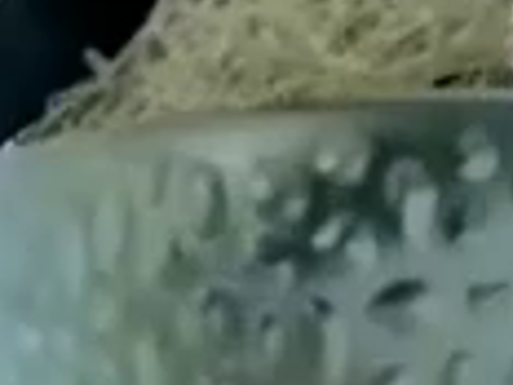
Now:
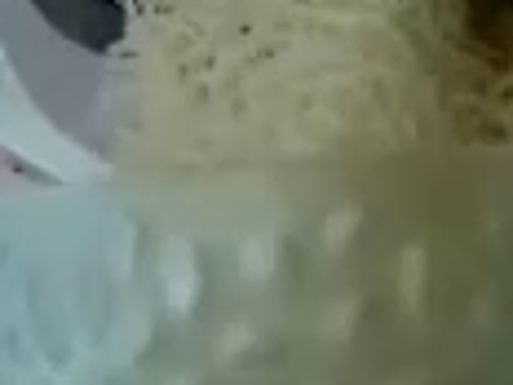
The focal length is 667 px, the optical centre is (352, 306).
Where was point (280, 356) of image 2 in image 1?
moved
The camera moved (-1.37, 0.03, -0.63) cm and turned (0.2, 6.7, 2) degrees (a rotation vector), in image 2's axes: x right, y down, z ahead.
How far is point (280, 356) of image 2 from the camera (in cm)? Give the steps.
In image 1: it moved, so can't triangulate
Estimated depth ≈ 5.3 cm
